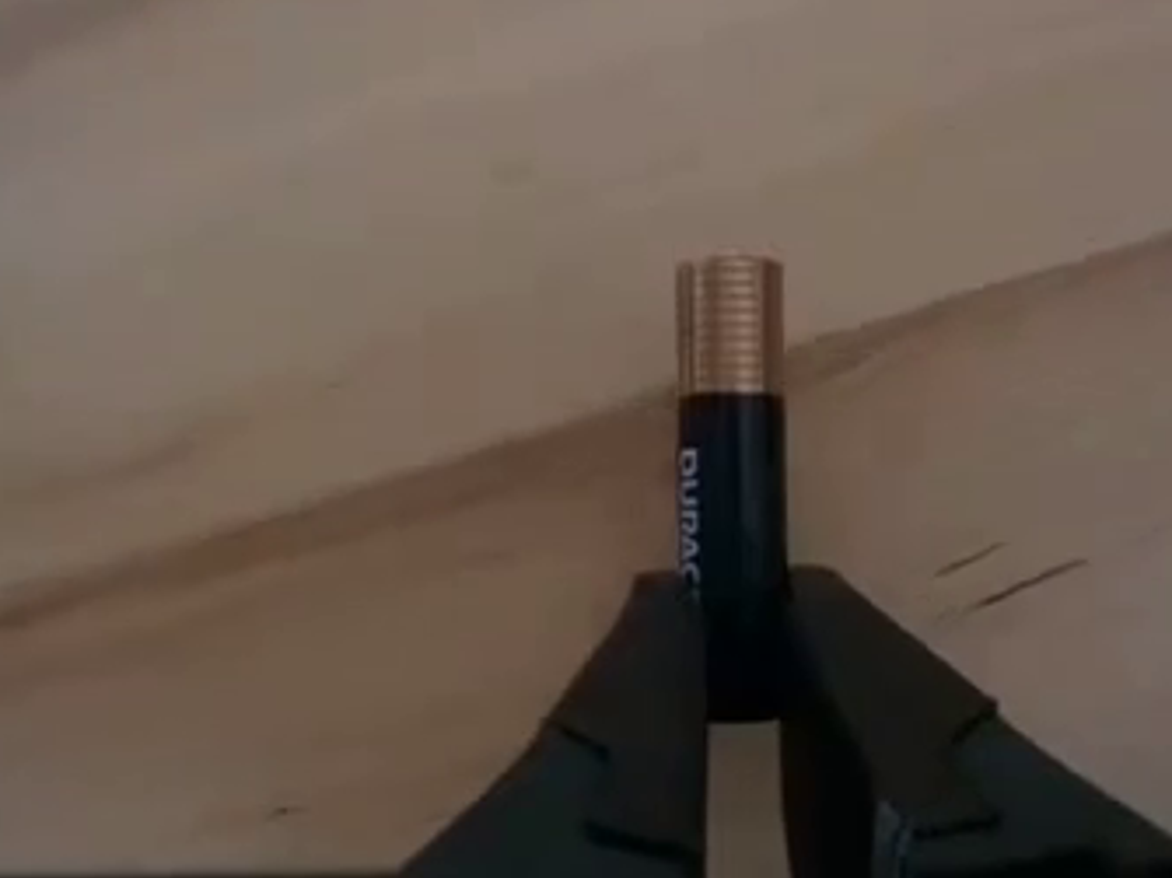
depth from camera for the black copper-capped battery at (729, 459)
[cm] approximately 10.4 cm
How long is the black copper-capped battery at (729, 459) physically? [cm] approximately 4.3 cm
